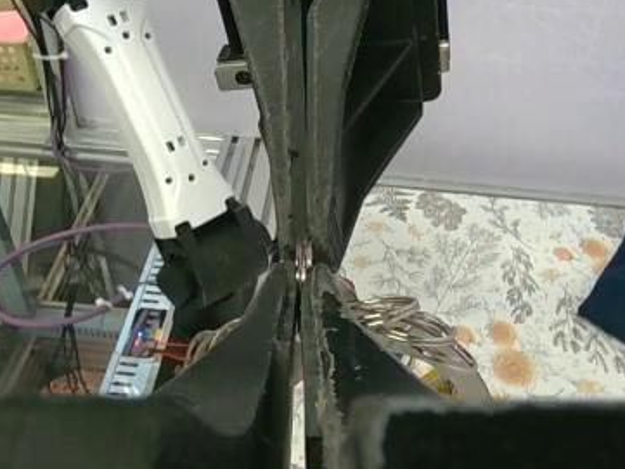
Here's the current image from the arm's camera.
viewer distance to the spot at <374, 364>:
0.091m
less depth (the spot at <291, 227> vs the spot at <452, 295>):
the spot at <291, 227>
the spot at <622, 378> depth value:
0.641m
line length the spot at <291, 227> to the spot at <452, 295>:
0.562m
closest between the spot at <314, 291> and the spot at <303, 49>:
the spot at <314, 291>
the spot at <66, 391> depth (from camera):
0.610m
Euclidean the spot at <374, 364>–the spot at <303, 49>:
0.102m
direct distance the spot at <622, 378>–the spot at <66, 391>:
0.509m
